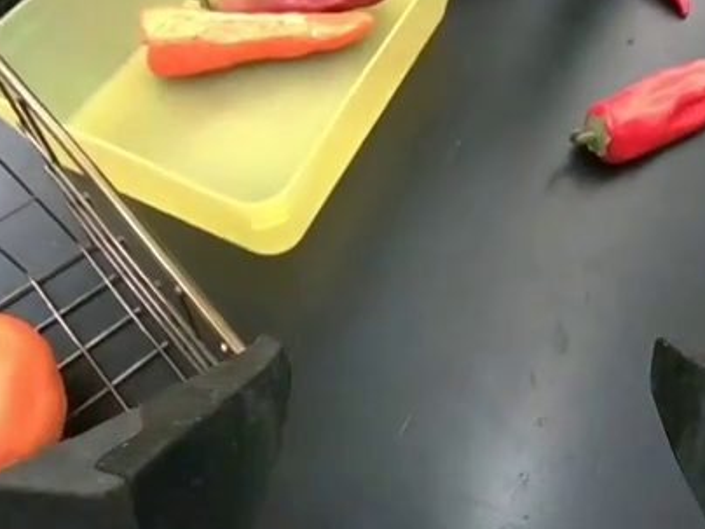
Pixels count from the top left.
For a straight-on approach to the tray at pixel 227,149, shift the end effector 13cm left and 0cm up.
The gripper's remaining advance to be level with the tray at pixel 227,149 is 25cm.
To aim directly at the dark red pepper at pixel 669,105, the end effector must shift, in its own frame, up.
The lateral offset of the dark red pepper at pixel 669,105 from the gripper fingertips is 14cm right.
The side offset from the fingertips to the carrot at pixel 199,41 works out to 15cm left.
